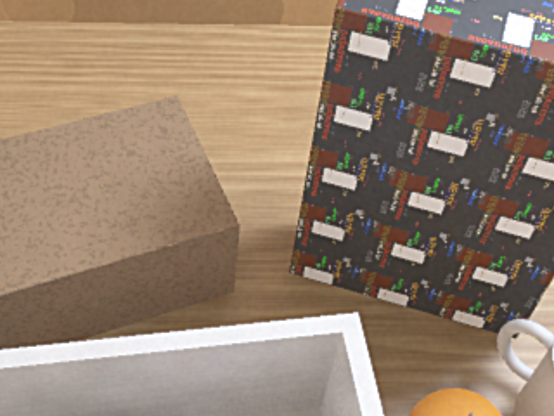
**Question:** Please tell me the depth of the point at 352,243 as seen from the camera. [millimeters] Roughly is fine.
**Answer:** Maybe 728 mm.

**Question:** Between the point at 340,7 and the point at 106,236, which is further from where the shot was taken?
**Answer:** That's the point at 106,236.

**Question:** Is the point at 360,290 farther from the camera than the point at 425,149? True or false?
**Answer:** true

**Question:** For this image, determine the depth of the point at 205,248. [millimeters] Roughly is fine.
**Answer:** That's 699 mm.

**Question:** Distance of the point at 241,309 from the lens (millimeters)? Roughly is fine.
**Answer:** The camera is 759 mm from the point at 241,309.

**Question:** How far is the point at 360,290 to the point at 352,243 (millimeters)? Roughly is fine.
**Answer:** My estimate is 61 mm.

